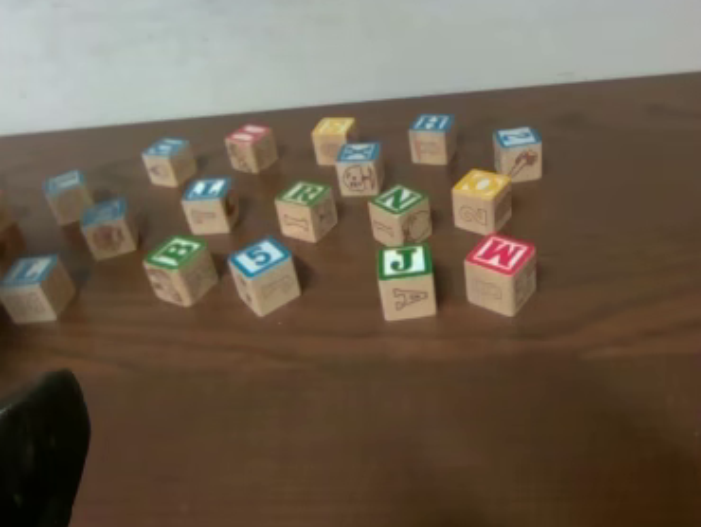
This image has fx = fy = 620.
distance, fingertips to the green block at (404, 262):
24.5 centimetres
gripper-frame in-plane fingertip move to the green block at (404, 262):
0.9 centimetres right and 10.4 centimetres down
